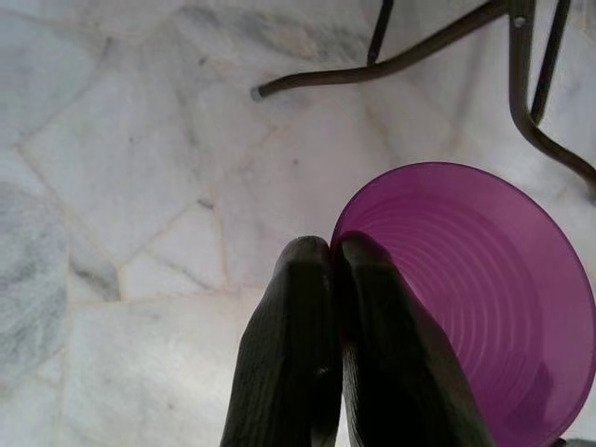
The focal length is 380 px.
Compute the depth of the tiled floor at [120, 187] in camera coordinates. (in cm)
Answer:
71.8 cm or so.
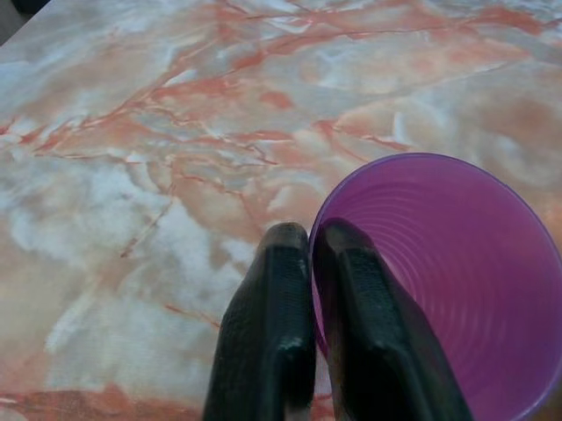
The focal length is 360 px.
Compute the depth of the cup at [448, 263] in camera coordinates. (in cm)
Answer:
13.5 cm or so.
